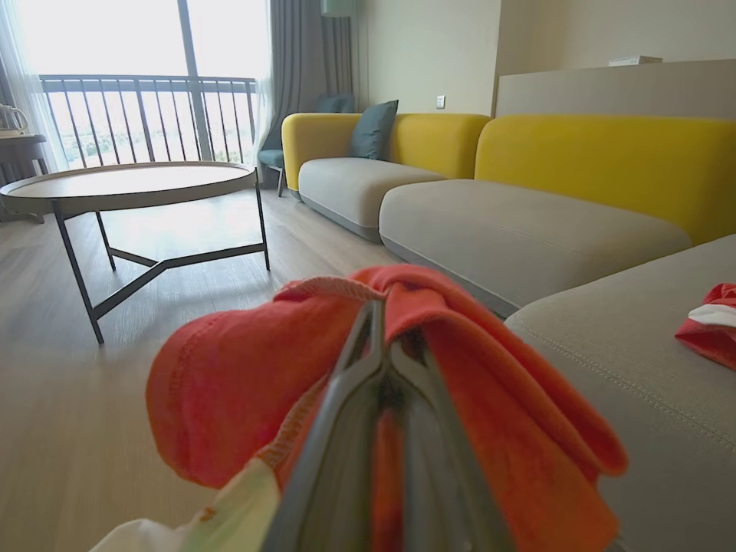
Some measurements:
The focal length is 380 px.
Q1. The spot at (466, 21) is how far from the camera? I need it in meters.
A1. It's roughly 2.094m from the lens.

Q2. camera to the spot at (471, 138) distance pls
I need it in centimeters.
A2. It's 192.4cm away.

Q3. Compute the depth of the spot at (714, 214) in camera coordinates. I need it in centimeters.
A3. Roughly 104.3cm.

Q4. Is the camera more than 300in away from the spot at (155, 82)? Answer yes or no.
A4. no

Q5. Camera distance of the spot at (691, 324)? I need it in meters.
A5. Maybe 0.465m.

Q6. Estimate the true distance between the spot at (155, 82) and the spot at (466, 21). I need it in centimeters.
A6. Just about 242.2cm.

